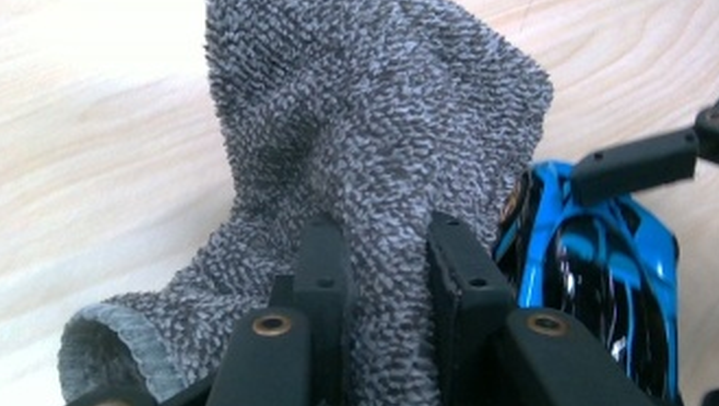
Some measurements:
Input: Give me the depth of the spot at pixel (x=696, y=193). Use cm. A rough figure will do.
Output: around 25 centimeters
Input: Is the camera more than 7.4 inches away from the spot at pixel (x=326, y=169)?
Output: no
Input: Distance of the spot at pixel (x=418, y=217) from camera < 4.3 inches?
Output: yes
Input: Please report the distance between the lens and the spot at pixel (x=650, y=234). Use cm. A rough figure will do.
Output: around 19 centimeters
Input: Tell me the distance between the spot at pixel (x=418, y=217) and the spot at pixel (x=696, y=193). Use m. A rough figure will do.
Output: around 0.23 meters
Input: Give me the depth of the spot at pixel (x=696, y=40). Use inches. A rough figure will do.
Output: around 13 inches
